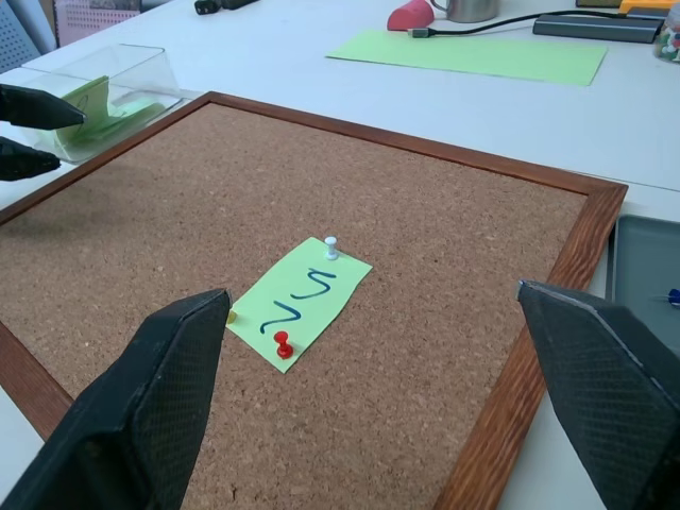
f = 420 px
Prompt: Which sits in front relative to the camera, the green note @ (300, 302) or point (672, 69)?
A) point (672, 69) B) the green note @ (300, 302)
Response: B) the green note @ (300, 302)

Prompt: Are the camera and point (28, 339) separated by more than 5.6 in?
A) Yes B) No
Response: A) Yes

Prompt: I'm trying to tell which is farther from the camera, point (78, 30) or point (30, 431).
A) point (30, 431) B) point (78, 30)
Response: B) point (78, 30)

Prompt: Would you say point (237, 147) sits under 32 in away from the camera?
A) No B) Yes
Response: B) Yes

